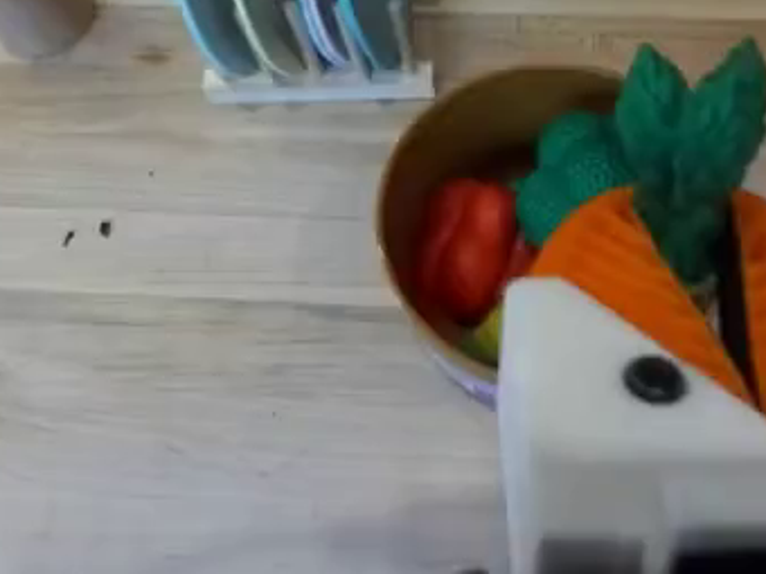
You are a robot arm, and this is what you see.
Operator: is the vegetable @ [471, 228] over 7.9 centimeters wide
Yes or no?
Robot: No.
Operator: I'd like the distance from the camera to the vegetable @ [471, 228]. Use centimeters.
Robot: Roughly 35.2 centimeters.
